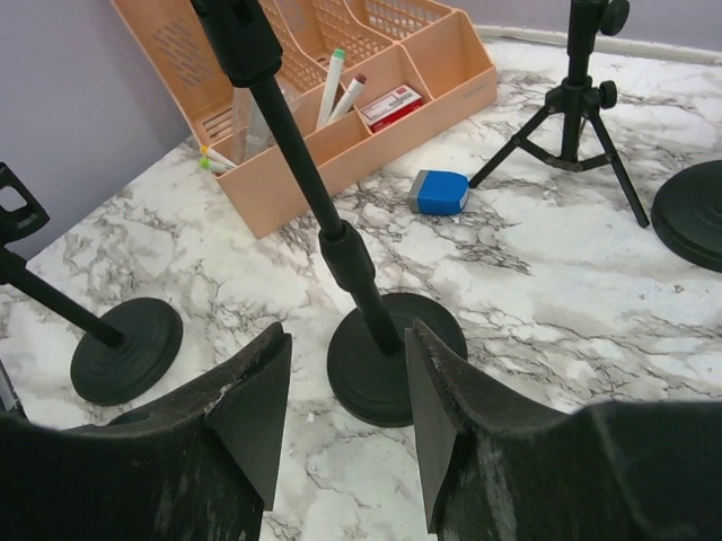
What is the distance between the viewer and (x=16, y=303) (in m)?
0.53

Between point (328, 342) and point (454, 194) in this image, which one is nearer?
point (328, 342)

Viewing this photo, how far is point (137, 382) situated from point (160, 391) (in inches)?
0.88

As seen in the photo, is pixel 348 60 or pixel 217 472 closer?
pixel 217 472

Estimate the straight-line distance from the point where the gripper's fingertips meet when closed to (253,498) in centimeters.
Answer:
6.2

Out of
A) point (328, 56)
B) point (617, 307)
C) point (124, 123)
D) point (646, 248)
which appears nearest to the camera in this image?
point (617, 307)

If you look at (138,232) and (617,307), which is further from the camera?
(138,232)

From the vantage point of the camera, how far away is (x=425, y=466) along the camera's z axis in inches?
4.05

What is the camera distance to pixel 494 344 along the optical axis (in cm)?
33.5

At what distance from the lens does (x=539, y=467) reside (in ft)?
0.14

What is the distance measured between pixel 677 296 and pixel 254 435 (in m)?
0.33

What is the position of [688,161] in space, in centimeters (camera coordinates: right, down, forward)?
(28.9, -10.0, 39.0)

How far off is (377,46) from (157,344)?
1.376ft

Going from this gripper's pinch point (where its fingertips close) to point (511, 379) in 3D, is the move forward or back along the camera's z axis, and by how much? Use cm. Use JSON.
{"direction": "forward", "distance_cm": 16.6}

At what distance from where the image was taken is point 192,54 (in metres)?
0.62

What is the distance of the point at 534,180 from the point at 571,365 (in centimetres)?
19.4

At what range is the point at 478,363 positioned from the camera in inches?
12.96

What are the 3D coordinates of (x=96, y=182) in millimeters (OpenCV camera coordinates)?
(-399, -137, 651)

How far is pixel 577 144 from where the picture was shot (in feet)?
1.28

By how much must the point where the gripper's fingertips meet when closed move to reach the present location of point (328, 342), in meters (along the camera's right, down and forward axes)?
(-0.025, 0.039, 0.228)

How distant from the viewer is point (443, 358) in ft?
0.34

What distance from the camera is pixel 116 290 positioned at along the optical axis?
0.50m

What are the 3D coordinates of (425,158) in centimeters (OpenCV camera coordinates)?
(6.8, -12.8, 48.9)

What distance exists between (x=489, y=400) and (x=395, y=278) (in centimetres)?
32.0

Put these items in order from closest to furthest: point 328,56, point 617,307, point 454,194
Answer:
point 617,307 → point 454,194 → point 328,56

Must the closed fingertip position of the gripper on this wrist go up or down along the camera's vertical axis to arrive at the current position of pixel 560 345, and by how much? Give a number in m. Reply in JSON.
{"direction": "down", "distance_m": 0.033}

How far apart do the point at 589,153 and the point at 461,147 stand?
0.13 m
